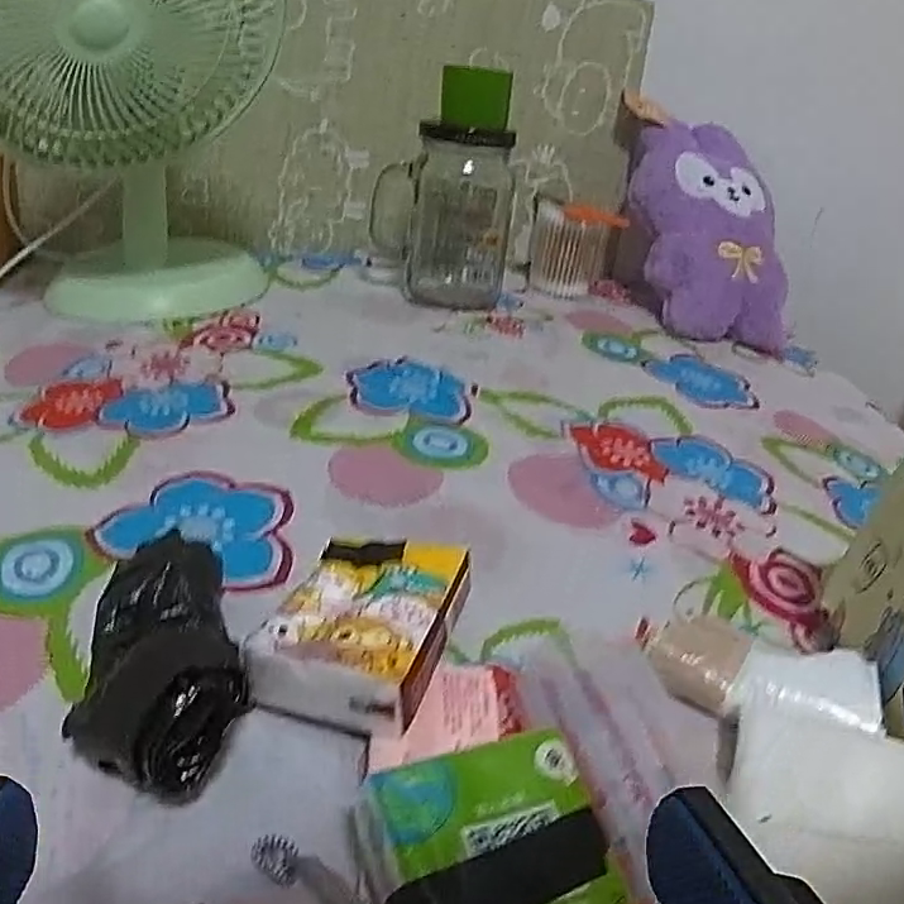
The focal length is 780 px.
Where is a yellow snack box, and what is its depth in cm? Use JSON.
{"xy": [377, 631], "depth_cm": 22.7}
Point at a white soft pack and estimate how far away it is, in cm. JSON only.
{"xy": [832, 795], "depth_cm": 19.0}
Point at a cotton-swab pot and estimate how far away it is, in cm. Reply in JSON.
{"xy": [567, 252], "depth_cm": 59.5}
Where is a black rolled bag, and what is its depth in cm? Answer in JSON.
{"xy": [162, 675], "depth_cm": 19.2}
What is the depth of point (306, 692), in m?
0.228
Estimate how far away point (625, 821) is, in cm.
18.5
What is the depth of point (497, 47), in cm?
55.7
